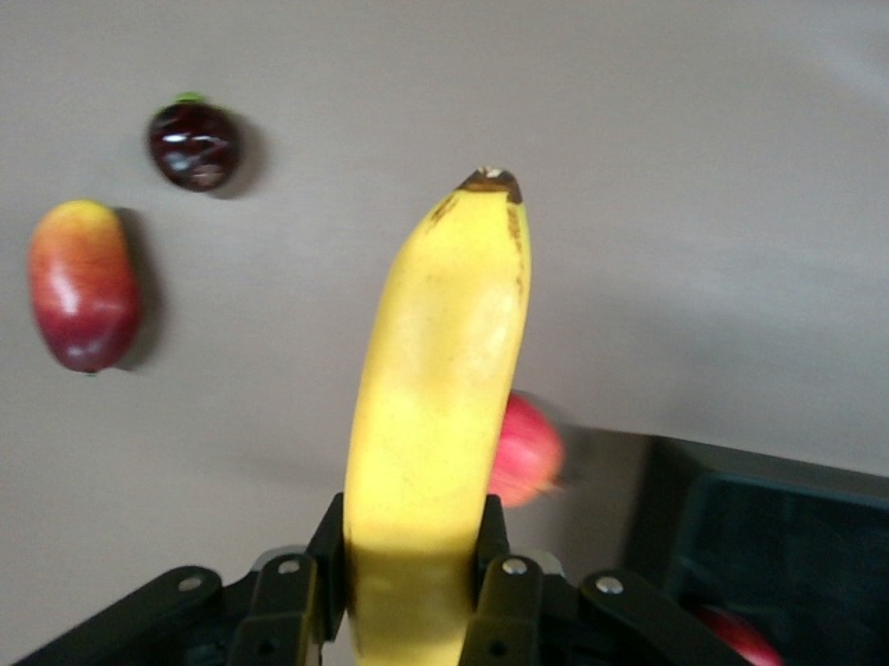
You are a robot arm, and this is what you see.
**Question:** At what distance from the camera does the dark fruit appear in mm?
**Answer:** 352 millimetres

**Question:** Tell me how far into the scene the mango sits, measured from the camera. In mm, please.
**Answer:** 362 millimetres

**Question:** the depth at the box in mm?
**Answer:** 427 millimetres

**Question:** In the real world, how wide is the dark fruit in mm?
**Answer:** 59 millimetres

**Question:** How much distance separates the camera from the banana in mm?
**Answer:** 115 millimetres

